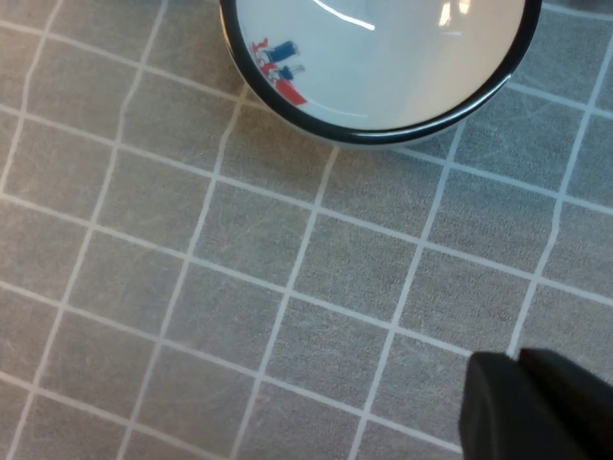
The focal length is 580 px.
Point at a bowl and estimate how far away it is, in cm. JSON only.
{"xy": [372, 71], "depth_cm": 23.3}
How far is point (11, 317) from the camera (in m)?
0.271
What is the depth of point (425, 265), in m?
0.253
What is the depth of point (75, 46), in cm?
27.6
